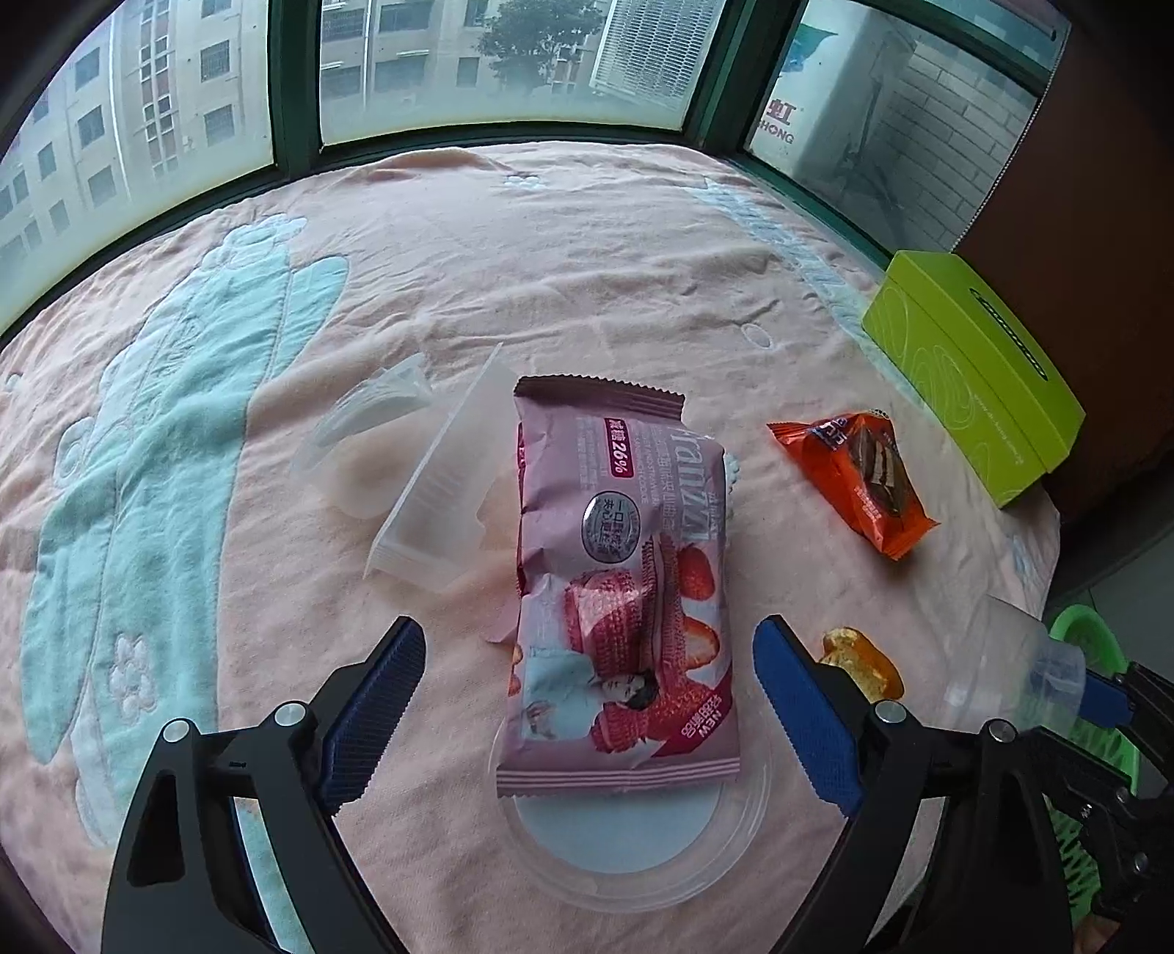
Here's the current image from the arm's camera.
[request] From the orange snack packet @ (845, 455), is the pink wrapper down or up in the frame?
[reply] down
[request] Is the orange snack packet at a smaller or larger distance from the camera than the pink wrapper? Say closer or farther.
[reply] farther
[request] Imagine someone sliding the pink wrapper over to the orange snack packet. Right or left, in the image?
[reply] right
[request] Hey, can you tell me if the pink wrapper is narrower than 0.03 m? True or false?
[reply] false
